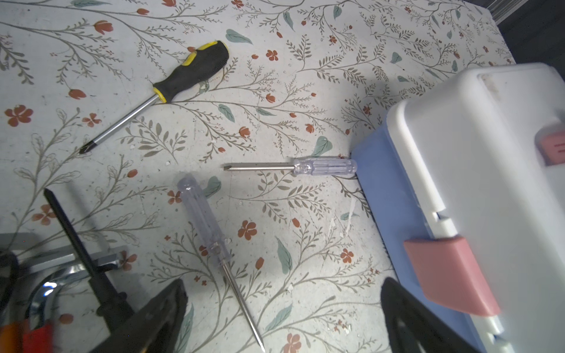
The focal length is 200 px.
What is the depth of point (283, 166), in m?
0.209
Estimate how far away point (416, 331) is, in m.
0.070
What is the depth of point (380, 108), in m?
0.282
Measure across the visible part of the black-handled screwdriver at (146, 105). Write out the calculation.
Real size ~ 15.4 cm
Edges: (85, 153), (225, 46)
Size in pixels = sqrt((225 - 85)**2 + (153 - 46)**2) = 176 px
